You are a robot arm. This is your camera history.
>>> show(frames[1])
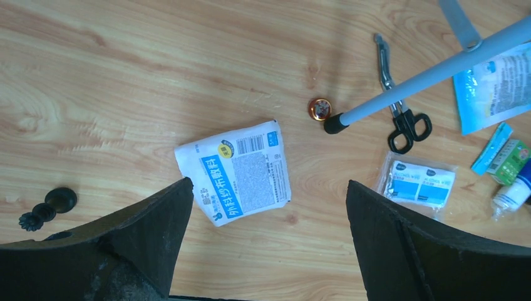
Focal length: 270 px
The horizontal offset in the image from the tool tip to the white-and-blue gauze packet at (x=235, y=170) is 3.5 cm left.
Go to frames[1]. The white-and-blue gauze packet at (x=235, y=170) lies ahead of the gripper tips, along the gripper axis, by 8.3 cm.
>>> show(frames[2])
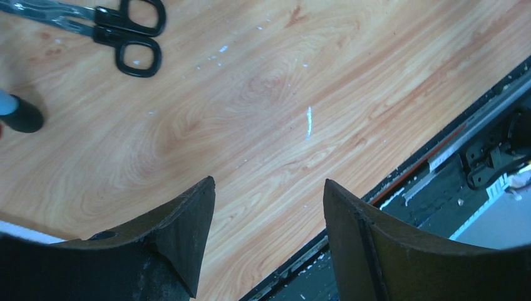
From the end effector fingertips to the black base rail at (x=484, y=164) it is 36.8 cm.
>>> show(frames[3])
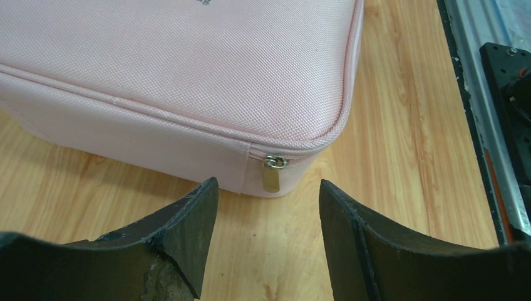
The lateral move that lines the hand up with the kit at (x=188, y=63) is 4.6 cm left.
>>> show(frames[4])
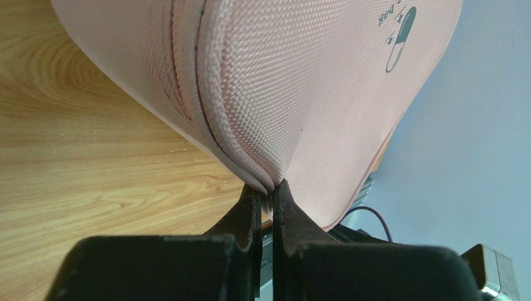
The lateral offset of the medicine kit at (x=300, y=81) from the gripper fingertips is 1.4 cm right.
